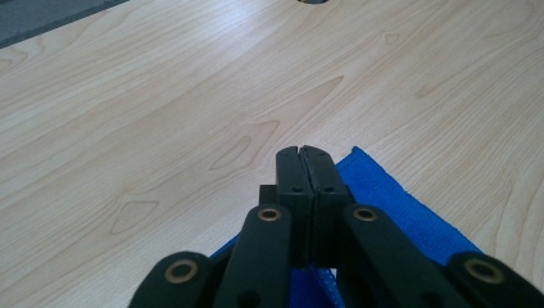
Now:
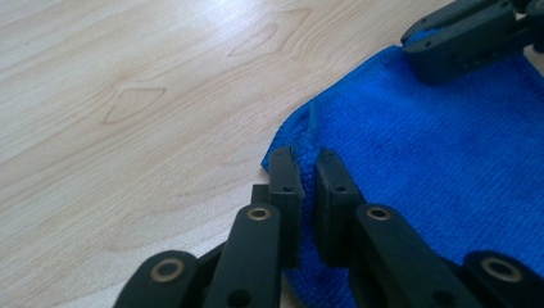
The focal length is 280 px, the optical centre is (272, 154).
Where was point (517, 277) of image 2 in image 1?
on the gripper
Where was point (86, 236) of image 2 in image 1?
out of view
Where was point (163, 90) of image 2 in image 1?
[156, 203]
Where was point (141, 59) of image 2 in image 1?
[140, 173]
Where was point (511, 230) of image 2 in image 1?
out of view
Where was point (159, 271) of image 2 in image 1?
on the gripper
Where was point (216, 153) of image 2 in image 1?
hidden
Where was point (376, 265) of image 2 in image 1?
on the gripper
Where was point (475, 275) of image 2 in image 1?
on the gripper
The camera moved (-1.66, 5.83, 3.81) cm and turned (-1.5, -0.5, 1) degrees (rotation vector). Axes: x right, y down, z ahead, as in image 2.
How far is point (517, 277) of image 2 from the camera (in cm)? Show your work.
In image 1: it moves with the camera, so can't triangulate
Estimated depth ≈ 5.2 cm
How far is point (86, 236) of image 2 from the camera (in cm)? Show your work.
In image 1: out of view, so can't triangulate
Estimated depth ≈ 10.4 cm
